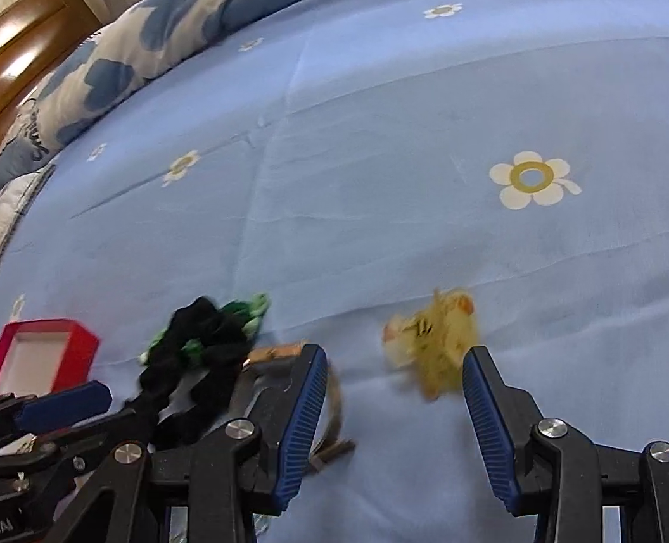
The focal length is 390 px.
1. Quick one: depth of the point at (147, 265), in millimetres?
297 mm
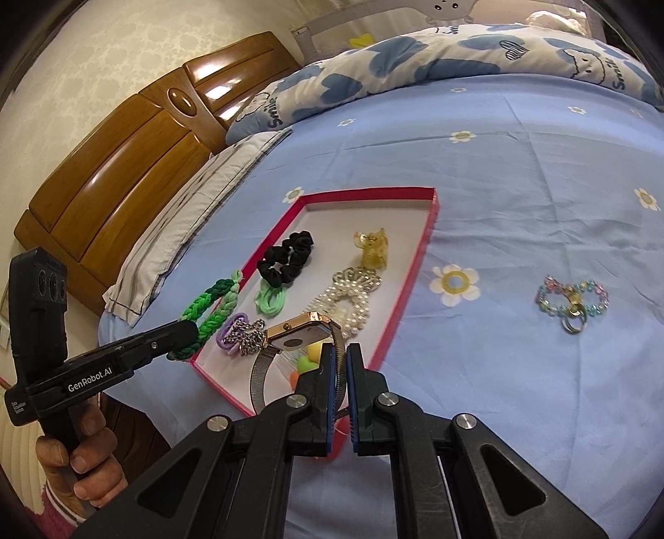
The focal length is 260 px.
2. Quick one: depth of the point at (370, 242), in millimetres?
249 mm
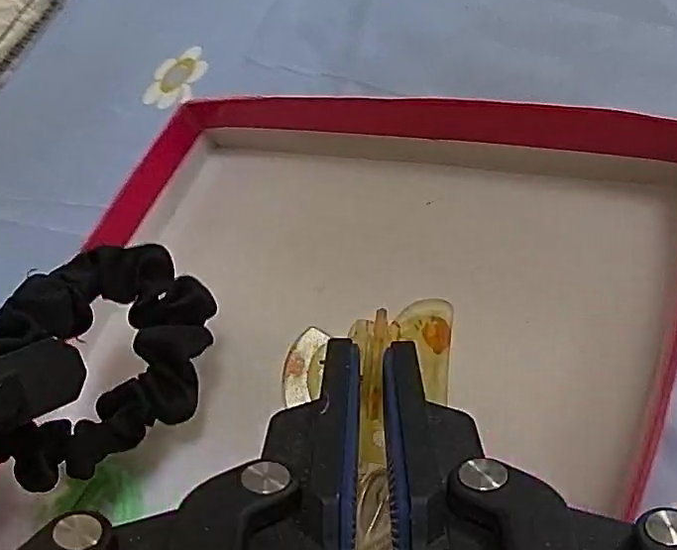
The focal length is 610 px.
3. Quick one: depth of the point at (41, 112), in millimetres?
388 mm
